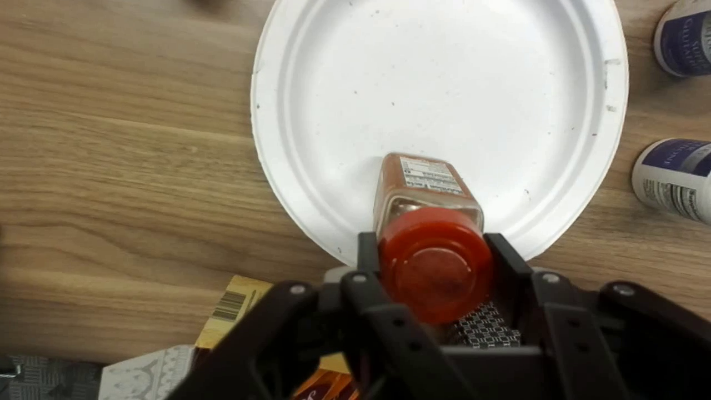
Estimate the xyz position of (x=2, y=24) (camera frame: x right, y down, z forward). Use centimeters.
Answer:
(-20.5, -10.2, 23.6)

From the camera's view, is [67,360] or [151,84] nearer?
[151,84]

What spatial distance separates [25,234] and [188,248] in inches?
4.06

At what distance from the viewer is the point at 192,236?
10.57 inches

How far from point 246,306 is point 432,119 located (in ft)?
0.53

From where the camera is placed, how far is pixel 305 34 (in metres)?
0.23

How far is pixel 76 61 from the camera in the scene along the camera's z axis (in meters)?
0.24

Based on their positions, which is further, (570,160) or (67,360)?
(67,360)

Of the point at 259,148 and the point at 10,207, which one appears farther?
the point at 10,207

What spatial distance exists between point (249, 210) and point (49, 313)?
0.16 m

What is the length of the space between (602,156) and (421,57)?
0.408ft

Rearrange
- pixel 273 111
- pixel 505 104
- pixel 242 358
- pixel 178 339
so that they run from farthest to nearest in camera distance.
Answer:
pixel 178 339 → pixel 505 104 → pixel 273 111 → pixel 242 358

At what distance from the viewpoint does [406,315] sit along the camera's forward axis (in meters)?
0.10

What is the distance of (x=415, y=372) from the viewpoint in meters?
0.08

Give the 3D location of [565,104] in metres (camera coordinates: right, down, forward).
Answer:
(0.129, -0.061, 0.253)

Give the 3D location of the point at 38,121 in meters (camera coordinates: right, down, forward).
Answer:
(-0.195, -0.049, 0.248)

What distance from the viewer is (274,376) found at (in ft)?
0.32

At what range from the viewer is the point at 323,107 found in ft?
0.82

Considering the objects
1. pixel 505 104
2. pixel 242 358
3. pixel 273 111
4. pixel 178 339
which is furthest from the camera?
pixel 178 339

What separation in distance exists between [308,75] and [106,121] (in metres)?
0.13

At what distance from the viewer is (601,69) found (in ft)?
0.77

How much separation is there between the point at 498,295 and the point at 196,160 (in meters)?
0.20

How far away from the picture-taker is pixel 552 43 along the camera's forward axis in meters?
0.25
